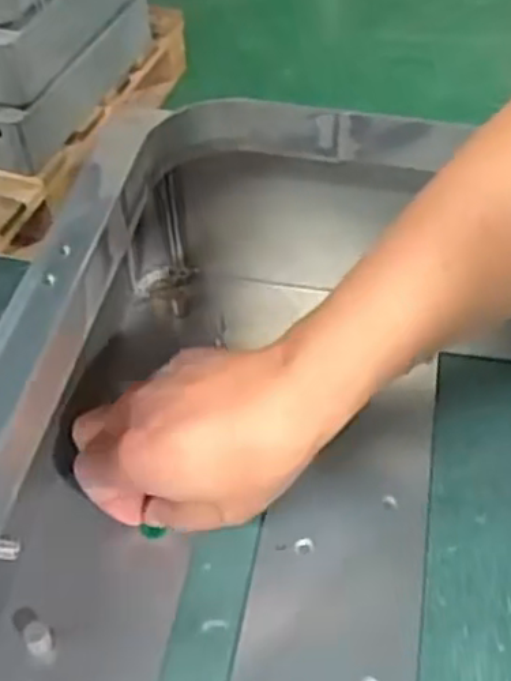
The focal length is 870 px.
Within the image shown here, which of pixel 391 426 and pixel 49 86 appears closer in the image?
pixel 391 426

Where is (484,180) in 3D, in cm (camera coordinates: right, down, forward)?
(7.7, -5.4, 28.5)

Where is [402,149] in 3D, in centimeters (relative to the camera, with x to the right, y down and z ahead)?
(6.4, -8.4, 37.2)

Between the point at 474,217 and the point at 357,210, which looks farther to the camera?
the point at 357,210

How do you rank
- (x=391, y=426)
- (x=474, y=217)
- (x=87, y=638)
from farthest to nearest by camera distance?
(x=391, y=426) > (x=87, y=638) > (x=474, y=217)

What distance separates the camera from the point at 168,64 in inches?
71.17

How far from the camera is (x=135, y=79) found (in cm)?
172.1

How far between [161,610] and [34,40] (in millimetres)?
1142

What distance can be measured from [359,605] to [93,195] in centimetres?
20.3

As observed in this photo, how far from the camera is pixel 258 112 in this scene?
1.225 ft

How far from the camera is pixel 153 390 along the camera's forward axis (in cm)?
35.4

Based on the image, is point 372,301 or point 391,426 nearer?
point 372,301

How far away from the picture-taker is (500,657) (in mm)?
350

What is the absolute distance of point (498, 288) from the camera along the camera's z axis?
290 mm

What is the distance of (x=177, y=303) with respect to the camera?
1.571 feet

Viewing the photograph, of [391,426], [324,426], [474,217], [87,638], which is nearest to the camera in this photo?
[474,217]

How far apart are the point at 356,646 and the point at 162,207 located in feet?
0.786

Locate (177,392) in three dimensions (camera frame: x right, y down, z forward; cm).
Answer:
(-2.9, 2.0, 34.3)

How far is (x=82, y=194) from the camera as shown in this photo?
0.370 m

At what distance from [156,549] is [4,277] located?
18.5 cm

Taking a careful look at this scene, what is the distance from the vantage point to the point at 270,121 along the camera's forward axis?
1.237 ft

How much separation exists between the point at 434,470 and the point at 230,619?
111mm

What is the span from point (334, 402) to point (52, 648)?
0.490 feet
